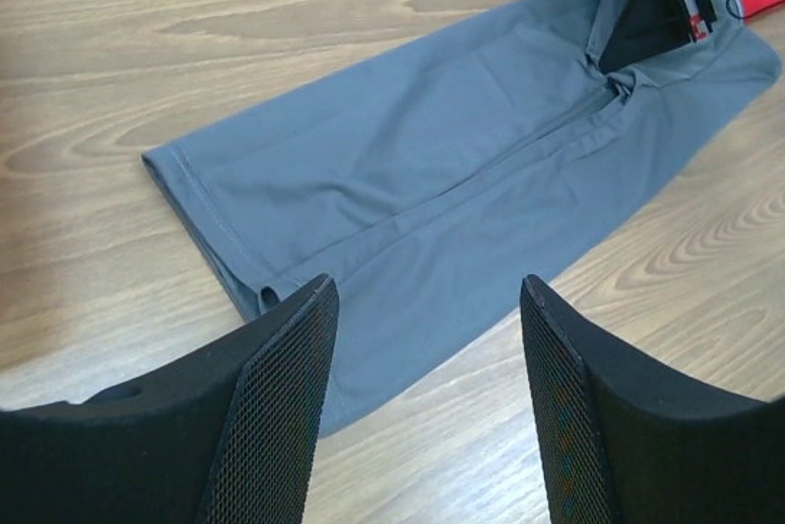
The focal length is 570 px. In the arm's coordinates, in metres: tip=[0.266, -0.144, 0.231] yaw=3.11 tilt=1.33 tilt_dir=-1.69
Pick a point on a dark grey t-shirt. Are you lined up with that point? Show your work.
Dark grey t-shirt: pixel (466, 159)
Spot straight below the gripper: (310, 394)
Gap right in the image ≈ 0.097 m
Gap up in the image ≈ 0.173 m
Image right, in the arm's axes = (cos(yaw), sin(yaw)) = (cos(3.11), sin(3.11)) = (-1.000, 0.032)
Image up, in the arm's axes = (-sin(yaw), cos(yaw)) = (-0.032, -1.000)
Move = gap right × image right + gap up × image up = 0.097 × (-1.000, 0.032) + 0.173 × (-0.032, -1.000) = (-0.103, -0.170) m
New position = tip + move = (0.266, -0.144) + (-0.103, -0.170) = (0.163, -0.314) m
Length of the move = √((-0.103)² + (-0.170)²) = 0.199 m
Lined up (within 0.02 m)? 0.199 ≥ 0.02, so no
